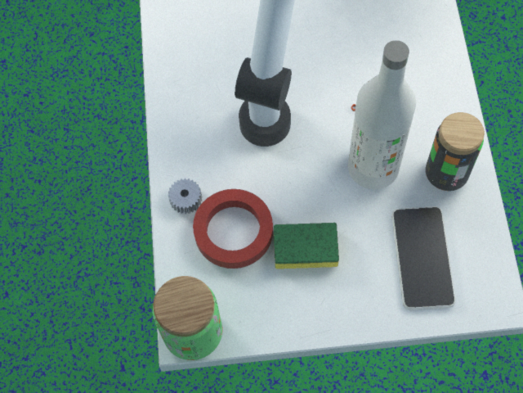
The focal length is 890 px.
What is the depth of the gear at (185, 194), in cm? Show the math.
Physical size ≈ 5.1 cm
Edges: (185, 178), (185, 214)
Size in the image = 214 − 178 = 36 px
Depth = focal length × physical size / size in the image = 890 × 5.1 / 36 = 126.1 cm
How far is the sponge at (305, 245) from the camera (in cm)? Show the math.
Physical size ≈ 8.7 cm
Edges: (275, 246), (338, 244)
Size in the image = √((338 − 275)² + (246 − 244)²) = 63 px
Depth = focal length × physical size / size in the image = 890 × 8.7 / 63 = 122.9 cm
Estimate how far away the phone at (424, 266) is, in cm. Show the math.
Physical size ≈ 15.0 cm
Edges: (417, 207), (430, 308)
Size in the image = √((430 − 417)² + (308 − 207)²) = 102 px
Depth = focal length × physical size / size in the image = 890 × 15.0 / 102 = 130.9 cm
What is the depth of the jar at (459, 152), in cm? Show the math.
Physical size ≈ 6.2 cm
Edges: (432, 144), (476, 158)
Size in the image = √((476 − 432)² + (158 − 144)²) = 46 px
Depth = focal length × physical size / size in the image = 890 × 6.2 / 46 = 120.0 cm
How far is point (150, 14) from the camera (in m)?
1.44
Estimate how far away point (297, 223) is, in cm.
125.5
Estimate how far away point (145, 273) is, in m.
2.23
